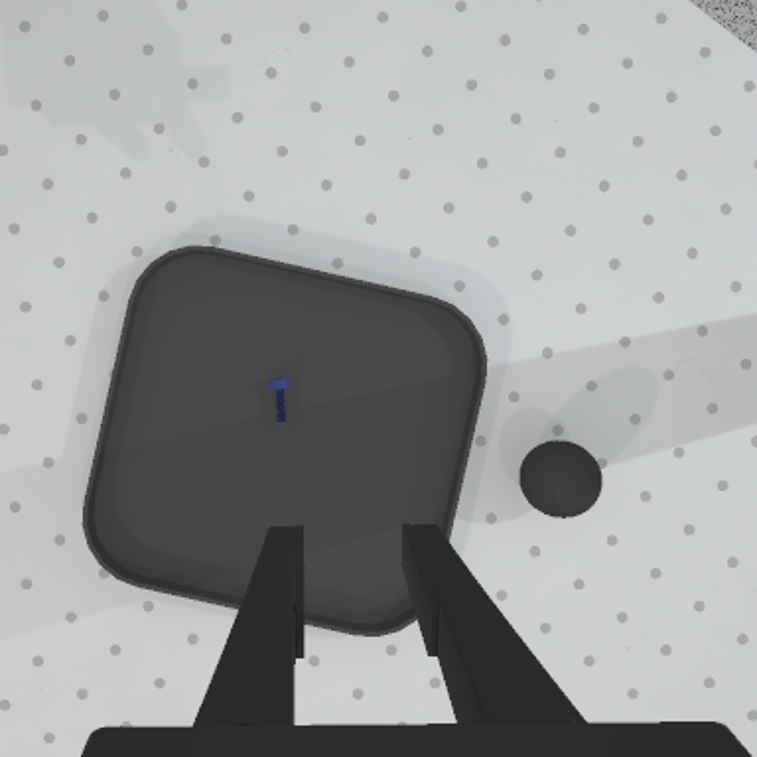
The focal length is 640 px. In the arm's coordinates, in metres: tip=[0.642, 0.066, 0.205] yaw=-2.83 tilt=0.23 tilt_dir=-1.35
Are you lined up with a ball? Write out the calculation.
Ball: at (560, 480)
Going straight down, the gripper lands at: (313, 435)
Offset right in the image ~ 0.129 m
Offset up in the image ~ -0.021 m
Image right, in the arm's axes = (cos(yaw), sin(yaw)) = (cos(-2.83), sin(-2.83)) = (-0.952, -0.307)
Image up, in the arm's axes = (-sin(yaw), cos(yaw)) = (0.307, -0.952)
Move = offset right * image right + offset up * image up = 0.129 * (-0.952, -0.307) + (-0.021) * (0.307, -0.952) = (-0.129, -0.020) m
Goal = tip + move = (0.642, 0.066) + (-0.129, -0.020) = (0.513, 0.046) m
Length of the move = sqrt((-0.129)**2 + (-0.020)**2) = 0.131 m
Lined up (within 0.02 m)? 0.131 >= 0.02, so no
